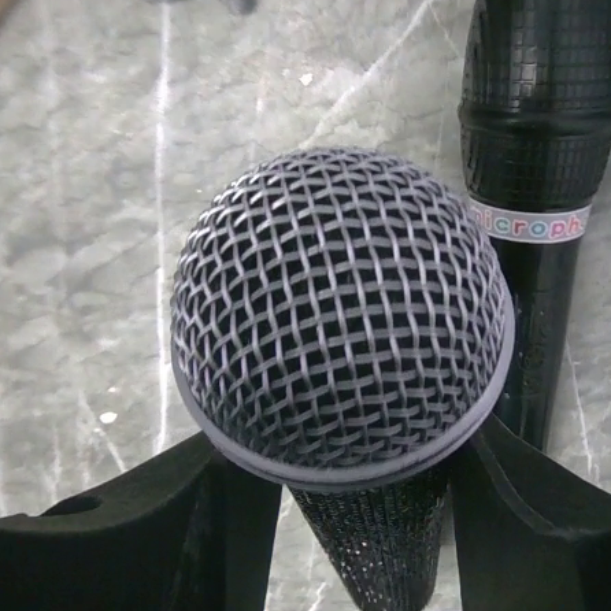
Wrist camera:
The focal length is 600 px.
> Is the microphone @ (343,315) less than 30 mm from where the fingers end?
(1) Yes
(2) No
(2) No
